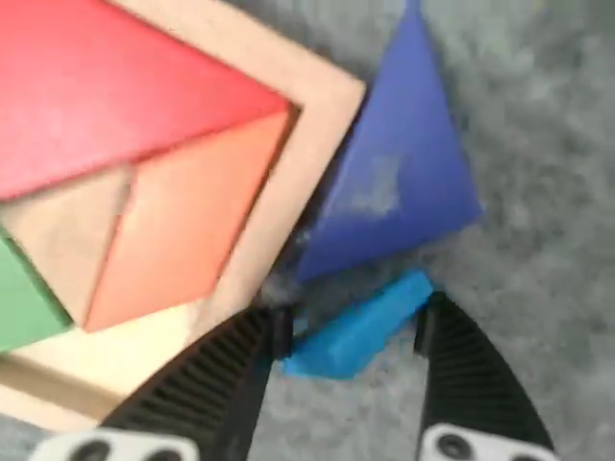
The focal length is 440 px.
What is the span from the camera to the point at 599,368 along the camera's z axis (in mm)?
124

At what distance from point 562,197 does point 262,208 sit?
7.1 cm

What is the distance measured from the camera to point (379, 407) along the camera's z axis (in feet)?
0.44

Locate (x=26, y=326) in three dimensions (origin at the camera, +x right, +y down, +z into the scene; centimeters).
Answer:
(-6.9, 2.5, 10.9)

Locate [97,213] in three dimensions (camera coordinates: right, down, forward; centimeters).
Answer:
(-4.6, -0.2, 9.9)

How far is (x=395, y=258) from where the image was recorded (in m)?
0.11

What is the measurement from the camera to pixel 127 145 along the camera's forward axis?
9.2 cm

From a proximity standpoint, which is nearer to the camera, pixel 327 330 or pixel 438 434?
pixel 438 434

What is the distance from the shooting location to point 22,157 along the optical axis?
93mm

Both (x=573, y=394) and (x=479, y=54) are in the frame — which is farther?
(x=573, y=394)

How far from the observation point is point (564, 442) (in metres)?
0.14

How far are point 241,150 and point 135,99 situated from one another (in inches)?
0.92

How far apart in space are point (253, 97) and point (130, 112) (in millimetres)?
25

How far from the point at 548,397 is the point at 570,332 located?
0.02 meters

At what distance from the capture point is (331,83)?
0.09 metres

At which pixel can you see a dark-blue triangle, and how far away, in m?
(393, 193), 0.101 m

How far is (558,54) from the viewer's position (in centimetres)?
9.2

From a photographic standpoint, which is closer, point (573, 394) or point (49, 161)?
point (49, 161)
